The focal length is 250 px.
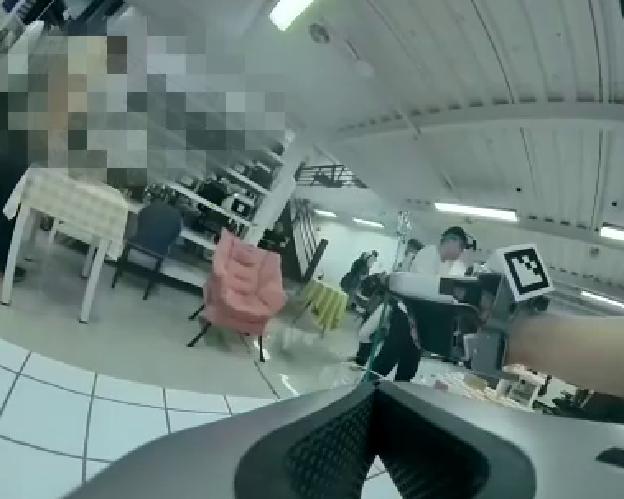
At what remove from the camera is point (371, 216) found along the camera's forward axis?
15.188ft

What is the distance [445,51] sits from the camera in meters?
1.525

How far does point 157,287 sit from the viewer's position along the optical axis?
8.168ft

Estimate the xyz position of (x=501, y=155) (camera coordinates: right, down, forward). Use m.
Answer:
(2.021, -1.093, 2.155)

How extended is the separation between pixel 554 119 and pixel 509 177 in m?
1.254

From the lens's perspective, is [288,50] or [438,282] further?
[288,50]

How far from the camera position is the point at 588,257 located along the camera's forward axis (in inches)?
95.97

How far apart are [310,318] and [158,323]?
89.30 inches

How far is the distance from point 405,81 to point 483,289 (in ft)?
8.601

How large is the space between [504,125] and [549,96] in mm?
458

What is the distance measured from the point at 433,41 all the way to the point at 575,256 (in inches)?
155.60

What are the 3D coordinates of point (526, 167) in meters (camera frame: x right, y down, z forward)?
(2.281, -0.970, 2.034)

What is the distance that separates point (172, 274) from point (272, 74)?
2.764m

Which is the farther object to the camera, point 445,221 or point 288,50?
point 445,221

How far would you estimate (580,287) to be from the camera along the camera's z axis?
9.600ft

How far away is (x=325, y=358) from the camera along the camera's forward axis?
2.681 meters

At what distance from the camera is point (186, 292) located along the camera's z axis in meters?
2.803

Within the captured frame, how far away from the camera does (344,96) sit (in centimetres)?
281.0

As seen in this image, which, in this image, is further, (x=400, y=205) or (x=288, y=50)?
(x=400, y=205)

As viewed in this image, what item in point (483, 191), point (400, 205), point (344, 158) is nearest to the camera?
point (483, 191)

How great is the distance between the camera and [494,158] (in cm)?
225.7

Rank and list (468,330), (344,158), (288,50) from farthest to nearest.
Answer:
(344,158) → (288,50) → (468,330)

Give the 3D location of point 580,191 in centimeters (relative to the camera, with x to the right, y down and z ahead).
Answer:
(283.8, -70.8, 170.4)
